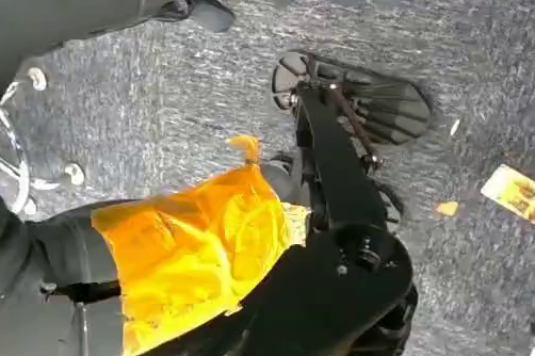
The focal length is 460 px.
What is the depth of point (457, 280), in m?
0.711
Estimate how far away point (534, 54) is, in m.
0.569
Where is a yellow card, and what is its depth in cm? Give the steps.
Location: (519, 194)
Endpoints: (510, 210), (529, 177)
Span in pixels = √((529 − 510)² + (210 − 177)²) = 38 px
Actual span ≈ 5.5 cm
Depth = focal length × actual span ÷ span in pixels = 460 × 5.5 ÷ 38 = 66.6 cm
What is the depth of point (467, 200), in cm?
66.1
